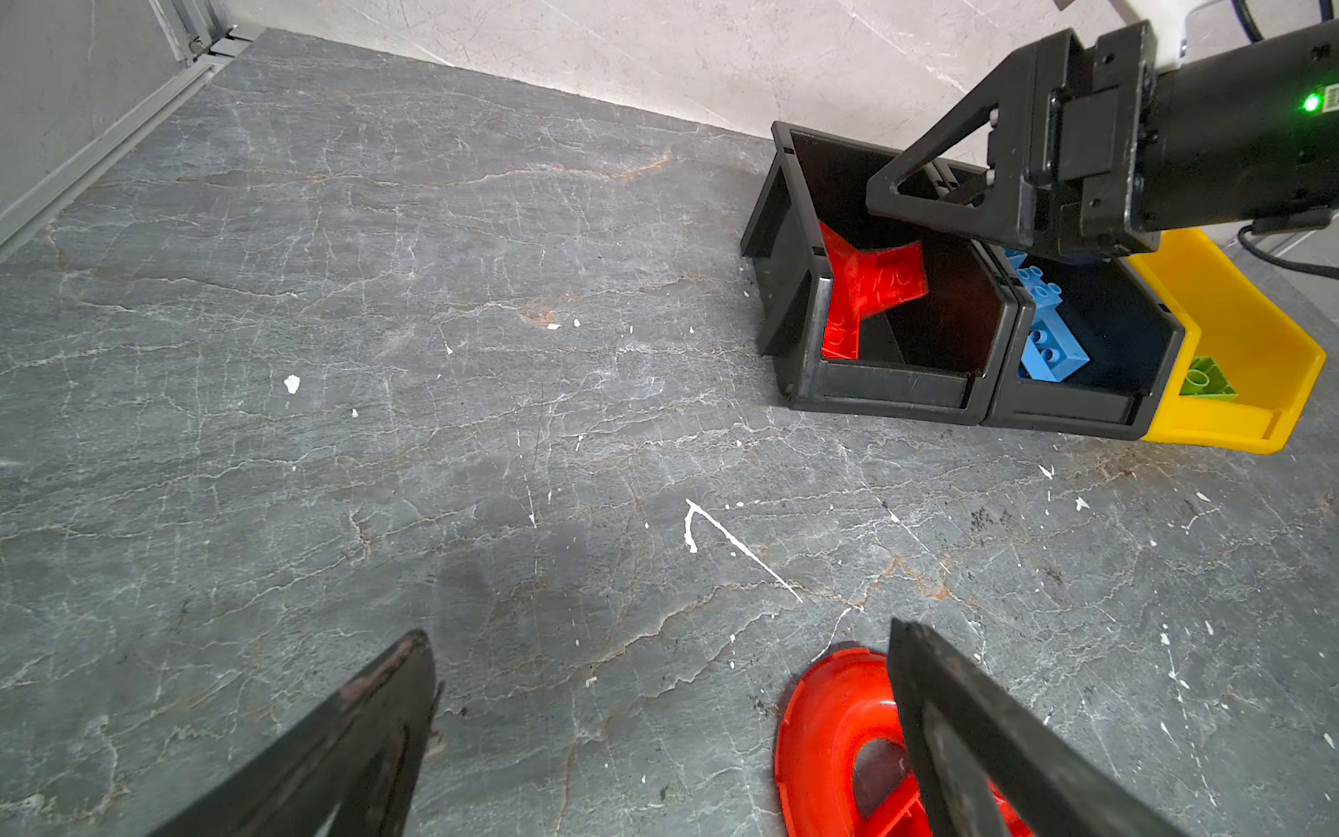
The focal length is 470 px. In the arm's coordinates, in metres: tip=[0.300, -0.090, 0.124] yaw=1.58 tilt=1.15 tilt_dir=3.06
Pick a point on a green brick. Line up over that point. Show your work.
Green brick: at (1207, 381)
Going straight down, the gripper lands at: (607, 730)
Gap right in the picture ≈ 0.395 m
Gap up in the picture ≈ 0.184 m
Picture right, in the arm's axes = (cos(yaw), sin(yaw)) = (cos(1.58), sin(1.58)) = (-0.009, 1.000)
Picture up, in the arm's axes = (-sin(yaw), cos(yaw)) = (-1.000, -0.009)
Move = gap right * picture right + gap up * picture up = 0.395 * (-0.009, 1.000) + 0.184 * (-1.000, -0.009) = (-0.188, 0.393) m
Goal = tip + move = (0.300, -0.090) + (-0.188, 0.393) = (0.112, 0.303) m
Length of the move = sqrt((-0.188)^2 + 0.393^2) = 0.436 m
Lined up already (within 0.02 m)? 0.436 >= 0.02, so no
